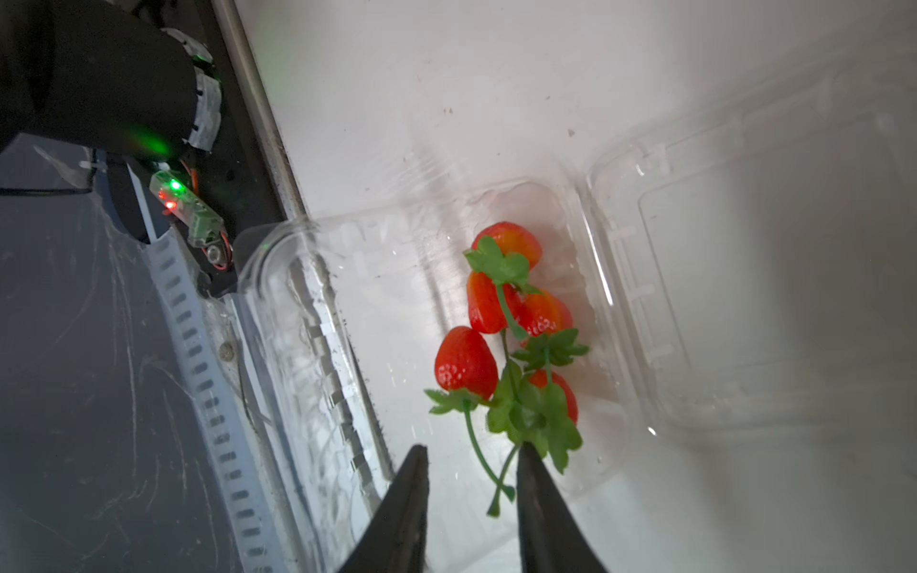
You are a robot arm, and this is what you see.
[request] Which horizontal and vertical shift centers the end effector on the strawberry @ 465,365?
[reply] Right 0.001 m, then up 0.015 m.
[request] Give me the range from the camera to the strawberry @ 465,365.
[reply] 0.111 m.
